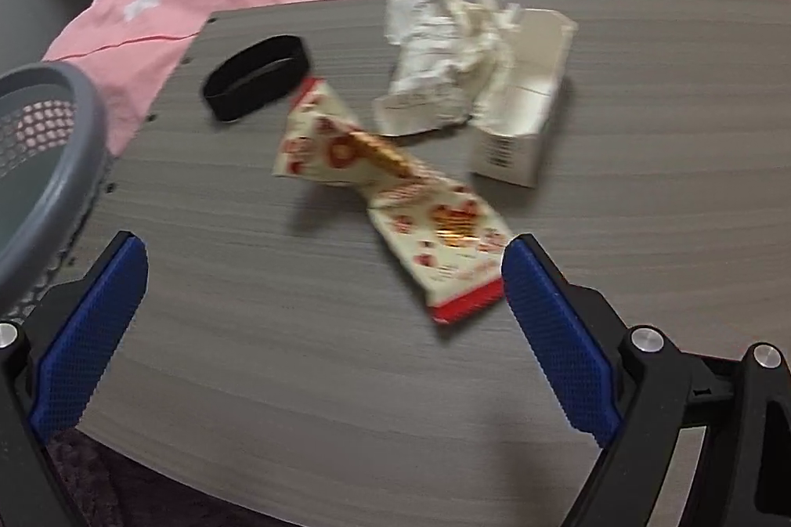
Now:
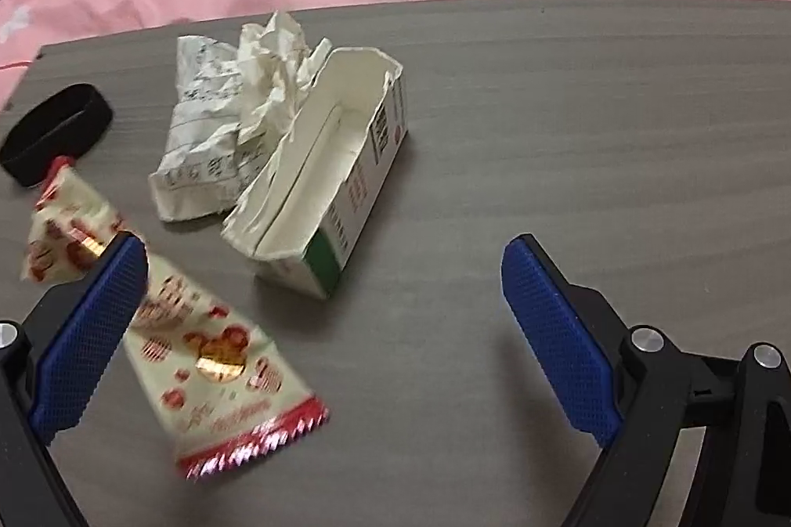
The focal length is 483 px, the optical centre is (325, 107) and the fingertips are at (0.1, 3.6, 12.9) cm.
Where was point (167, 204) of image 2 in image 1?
[391, 122]
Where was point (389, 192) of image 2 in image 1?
[558, 118]
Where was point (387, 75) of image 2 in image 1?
[564, 28]
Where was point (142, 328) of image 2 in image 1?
[390, 207]
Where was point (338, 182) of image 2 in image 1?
[541, 99]
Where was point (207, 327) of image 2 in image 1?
[452, 201]
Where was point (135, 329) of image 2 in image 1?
[381, 209]
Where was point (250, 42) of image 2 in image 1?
[457, 2]
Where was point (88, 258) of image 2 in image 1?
[355, 150]
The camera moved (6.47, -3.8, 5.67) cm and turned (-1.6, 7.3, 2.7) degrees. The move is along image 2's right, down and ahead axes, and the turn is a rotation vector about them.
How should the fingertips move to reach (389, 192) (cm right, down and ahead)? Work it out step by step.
Match in image 1: (558, 118)
Lens distortion: too large to triangulate
Depth: about 17.7 cm
Right of the camera = (x - centre x) * depth / focal length = (389 - 325) * 17.7 / 483 = 2.3 cm
Down from the camera = (y - centre y) * depth / focal length = (192 - 107) * 17.7 / 483 = 3.1 cm
From the fingertips = (right, down, depth) - fingertips = (2.3, 3.1, 17.7) - (0.1, 3.6, 12.9) = (2.2, -0.5, 4.8) cm
Between the fingers? no
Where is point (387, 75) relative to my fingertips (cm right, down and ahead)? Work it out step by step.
Match in image 1: (564, 28)
Lens distortion: too large to triangulate
Depth: about 16.3 cm
Right of the camera = (x - centre x) * depth / focal length = (387 - 325) * 16.3 / 483 = 2.1 cm
Down from the camera = (y - centre y) * depth / focal length = (75 - 107) * 16.3 / 483 = -1.1 cm
From the fingertips = (right, down, depth) - fingertips = (2.1, -1.1, 16.3) - (0.1, 3.6, 12.9) = (2.0, -4.7, 3.4) cm
Between the fingers? no
